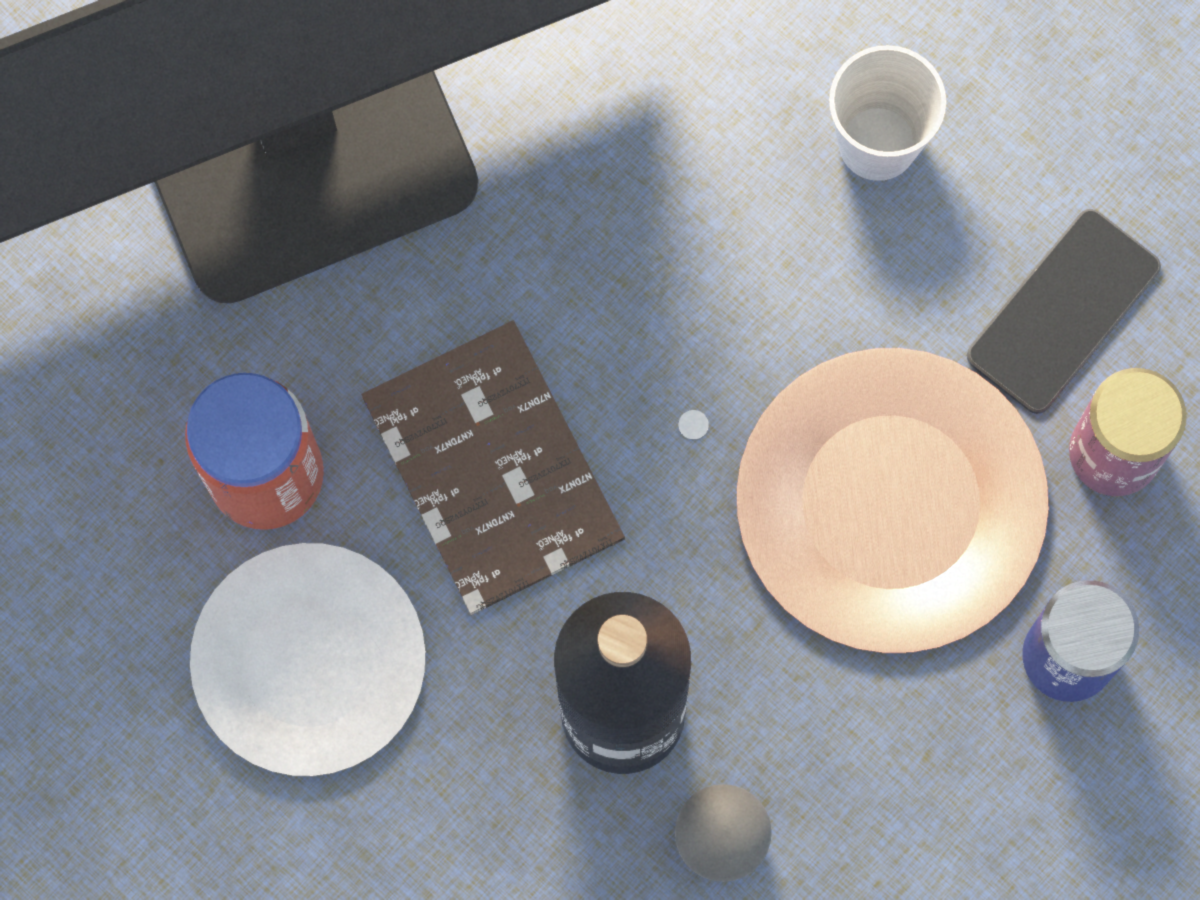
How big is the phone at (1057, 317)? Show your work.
Physical size ≈ 14.8 cm
Edge pixels: (1000, 388), (1126, 234)
Apparent size = √((1126 - 1000)² + (388 - 234)²) = 199 px
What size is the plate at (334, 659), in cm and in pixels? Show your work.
Physical size ≈ 16.5 cm
Edge pixels: (190, 659), (424, 659)
Apparent size = 424 - 190 = 234 px
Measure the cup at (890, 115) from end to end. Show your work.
Physical size ≈ 9.1 cm
Edge pixels: (875, 47), (903, 171)
Apparent size = √((903 - 875)² + (171 - 47)²) = 127 px
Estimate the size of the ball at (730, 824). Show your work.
Physical size ≈ 6.6 cm
Edge pixels: (689, 867), (756, 799)
Apparent size = √((756 - 689)² + (867 - 799)²) = 95 px
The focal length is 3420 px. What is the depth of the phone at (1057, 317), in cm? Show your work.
Depth = focal length × physical size / apparent size = 3420 × 14.8 / 199 = 254.4 cm
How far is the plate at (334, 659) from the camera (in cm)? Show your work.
Depth = focal length × physical size / apparent size = 3420 × 16.5 / 234 = 241.2 cm
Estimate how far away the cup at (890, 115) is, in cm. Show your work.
Depth = focal length × physical size / apparent size = 3420 × 9.1 / 127 = 245.1 cm
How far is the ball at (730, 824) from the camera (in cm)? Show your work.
Depth = focal length × physical size / apparent size = 3420 × 6.6 / 95 = 237.6 cm
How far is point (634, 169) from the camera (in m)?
2.500
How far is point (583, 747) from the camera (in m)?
2.337
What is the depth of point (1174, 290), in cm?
247.7
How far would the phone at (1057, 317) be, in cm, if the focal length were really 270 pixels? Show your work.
Depth = focal length × physical size / apparent size = 270 × 14.8 / 199 = 20.1 cm
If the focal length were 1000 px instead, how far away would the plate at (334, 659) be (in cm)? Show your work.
Depth = focal length × physical size / apparent size = 1000 × 16.5 / 234 = 70.5 cm
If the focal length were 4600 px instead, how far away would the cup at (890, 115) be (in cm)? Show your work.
Depth = focal length × physical size / apparent size = 4600 × 9.1 / 127 = 329.6 cm
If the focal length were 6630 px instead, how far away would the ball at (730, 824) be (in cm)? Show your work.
Depth = focal length × physical size / apparent size = 6630 × 6.6 / 95 = 460.6 cm
